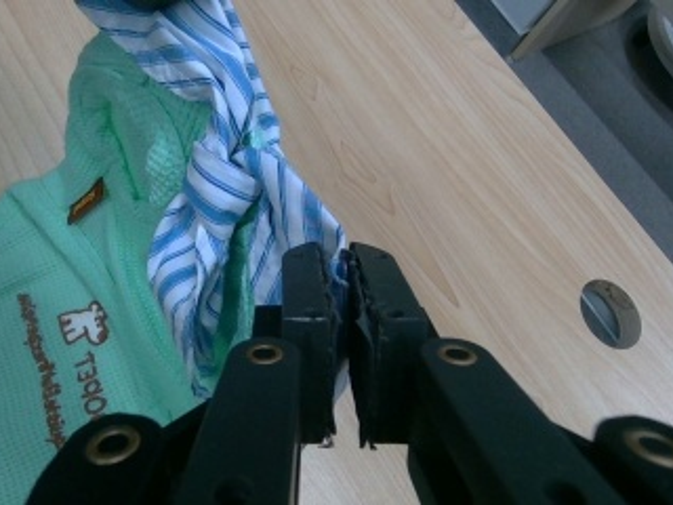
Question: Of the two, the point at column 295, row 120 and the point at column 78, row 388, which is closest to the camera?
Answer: The point at column 78, row 388.

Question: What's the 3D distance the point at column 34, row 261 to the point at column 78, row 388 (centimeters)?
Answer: Roughly 6.9 cm.

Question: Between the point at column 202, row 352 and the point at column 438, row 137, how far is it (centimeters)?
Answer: Roughly 27.9 cm.

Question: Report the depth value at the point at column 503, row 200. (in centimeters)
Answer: Roughly 33.3 cm.

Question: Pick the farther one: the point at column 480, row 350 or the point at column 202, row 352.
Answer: The point at column 202, row 352.

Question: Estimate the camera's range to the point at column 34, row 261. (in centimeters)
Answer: Roughly 21.6 cm.

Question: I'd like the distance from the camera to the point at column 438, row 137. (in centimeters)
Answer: Roughly 33.8 cm.

